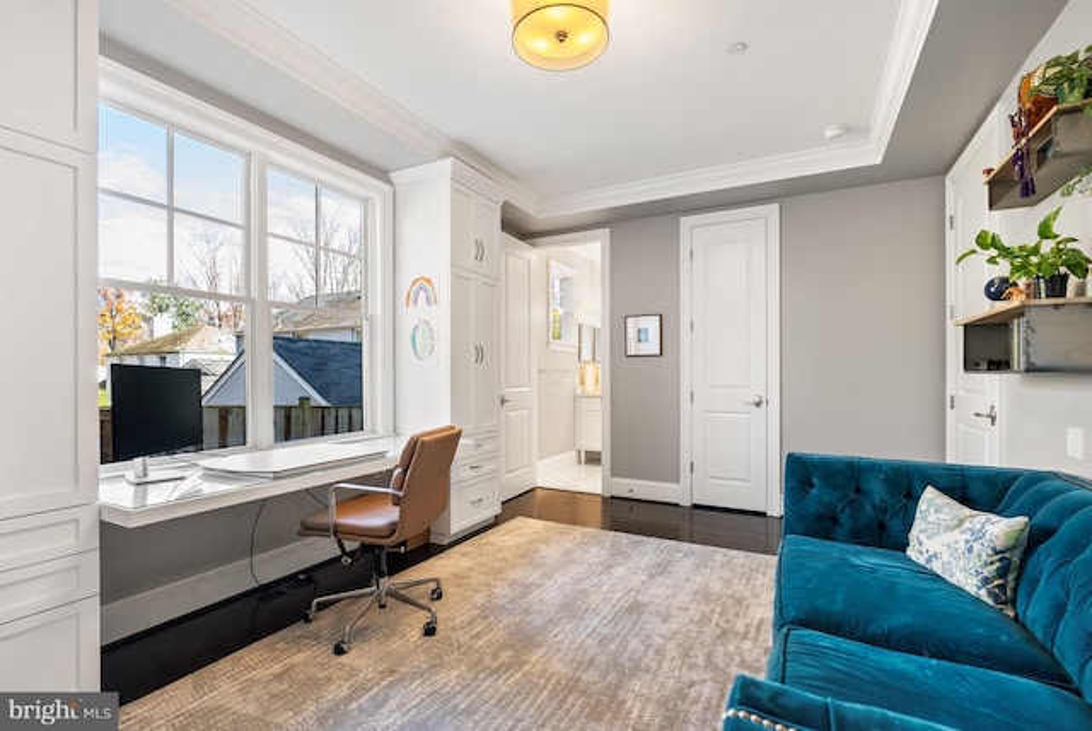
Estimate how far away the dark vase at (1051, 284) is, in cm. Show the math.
Edge pixels: (1035, 286), (1067, 286)
Real size: about 10.9 cm
Apparent size = 1067 - 1035 = 32 px
Focal length: about 510 px
Depth = focal length * real size / apparent size = 510 * 10.9 / 32 = 173.7 cm
